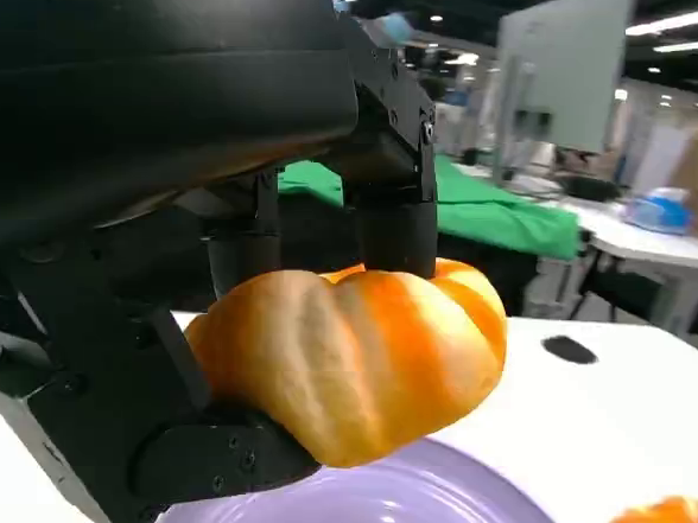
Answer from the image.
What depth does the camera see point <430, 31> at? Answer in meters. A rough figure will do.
4.39 m.
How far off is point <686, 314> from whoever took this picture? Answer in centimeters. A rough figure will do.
93 cm.
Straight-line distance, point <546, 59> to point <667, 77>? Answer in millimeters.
4493 mm.
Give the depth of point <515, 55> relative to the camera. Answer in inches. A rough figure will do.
48 in.
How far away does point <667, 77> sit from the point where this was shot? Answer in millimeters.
4461 mm.
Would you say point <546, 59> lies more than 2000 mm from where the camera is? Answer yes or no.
No.
